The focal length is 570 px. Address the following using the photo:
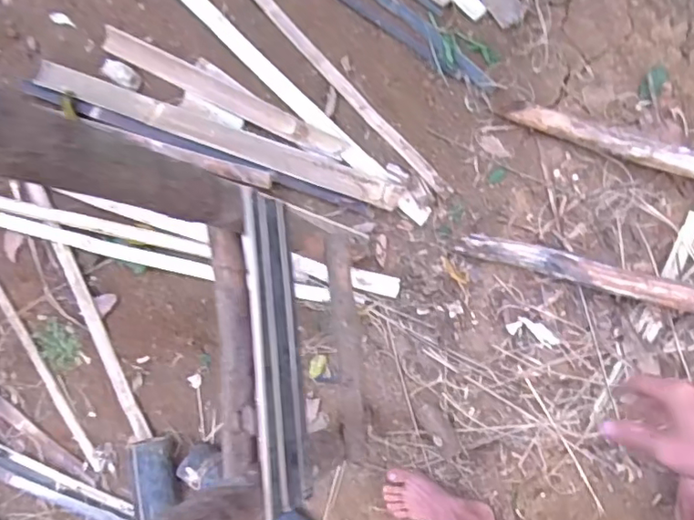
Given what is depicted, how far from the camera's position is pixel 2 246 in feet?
4.858

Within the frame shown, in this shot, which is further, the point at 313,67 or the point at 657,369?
the point at 313,67

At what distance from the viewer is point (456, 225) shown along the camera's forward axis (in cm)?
121.4

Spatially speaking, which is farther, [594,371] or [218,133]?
[218,133]

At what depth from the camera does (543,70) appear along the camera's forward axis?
1177 millimetres

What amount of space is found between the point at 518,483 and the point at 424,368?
0.308 meters

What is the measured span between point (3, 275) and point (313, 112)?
0.847m

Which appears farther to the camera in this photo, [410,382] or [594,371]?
[410,382]

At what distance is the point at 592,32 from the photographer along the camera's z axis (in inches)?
45.36

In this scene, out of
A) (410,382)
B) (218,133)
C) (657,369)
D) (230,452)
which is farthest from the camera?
(218,133)

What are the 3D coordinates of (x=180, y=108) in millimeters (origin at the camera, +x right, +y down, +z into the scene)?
(-379, -350, 1384)

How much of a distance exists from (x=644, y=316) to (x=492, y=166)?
439 millimetres

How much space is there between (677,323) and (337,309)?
67.7 cm

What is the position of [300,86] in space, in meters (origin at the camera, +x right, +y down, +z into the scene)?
(-0.101, -0.395, 1.334)

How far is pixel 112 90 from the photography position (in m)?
1.423

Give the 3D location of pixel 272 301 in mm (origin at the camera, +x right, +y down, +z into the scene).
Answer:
(-95, 55, 759)

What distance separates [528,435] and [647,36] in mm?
860

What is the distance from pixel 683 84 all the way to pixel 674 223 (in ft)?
0.940

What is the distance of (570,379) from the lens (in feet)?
3.673

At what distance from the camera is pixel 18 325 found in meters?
1.461

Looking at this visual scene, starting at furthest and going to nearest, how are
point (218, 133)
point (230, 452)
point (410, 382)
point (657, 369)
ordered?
1. point (218, 133)
2. point (410, 382)
3. point (657, 369)
4. point (230, 452)

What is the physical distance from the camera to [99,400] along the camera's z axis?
141.2 cm

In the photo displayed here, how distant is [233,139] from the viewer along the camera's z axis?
1.343 metres
